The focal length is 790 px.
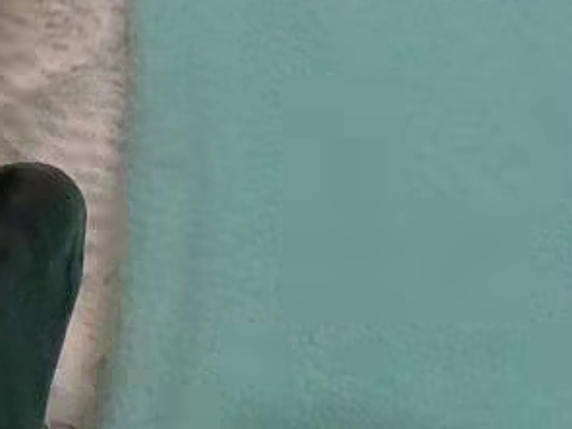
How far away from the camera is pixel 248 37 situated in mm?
207

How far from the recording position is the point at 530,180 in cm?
21.6

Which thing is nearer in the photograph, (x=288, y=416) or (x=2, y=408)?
(x=2, y=408)

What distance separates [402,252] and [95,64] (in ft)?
0.299

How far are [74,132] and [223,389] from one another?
2.81 inches

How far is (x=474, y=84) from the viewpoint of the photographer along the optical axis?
8.91 inches

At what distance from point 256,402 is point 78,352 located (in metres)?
0.039

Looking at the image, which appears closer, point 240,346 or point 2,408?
point 2,408

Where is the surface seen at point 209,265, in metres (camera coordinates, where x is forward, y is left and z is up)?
(0.175, 0.017, -0.011)

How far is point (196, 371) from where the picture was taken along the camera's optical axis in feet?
0.538

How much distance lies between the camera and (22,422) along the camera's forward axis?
0.272ft

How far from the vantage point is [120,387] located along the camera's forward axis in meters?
0.159

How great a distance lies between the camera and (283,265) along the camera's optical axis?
18.1 cm

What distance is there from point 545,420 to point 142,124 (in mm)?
119

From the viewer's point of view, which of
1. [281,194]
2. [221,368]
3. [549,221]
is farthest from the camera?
[549,221]

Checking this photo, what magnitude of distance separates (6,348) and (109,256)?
3.85 inches

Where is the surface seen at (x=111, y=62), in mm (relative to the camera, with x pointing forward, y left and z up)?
(196, 45, 39)

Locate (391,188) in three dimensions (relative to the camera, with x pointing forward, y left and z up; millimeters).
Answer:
(200, -27, 7)

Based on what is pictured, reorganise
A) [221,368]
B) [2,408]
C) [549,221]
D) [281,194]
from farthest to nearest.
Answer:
[549,221], [281,194], [221,368], [2,408]

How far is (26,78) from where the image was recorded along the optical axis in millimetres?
193

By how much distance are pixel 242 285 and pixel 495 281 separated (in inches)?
2.64

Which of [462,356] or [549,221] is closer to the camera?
[462,356]

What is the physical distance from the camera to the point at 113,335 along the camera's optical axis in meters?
0.165
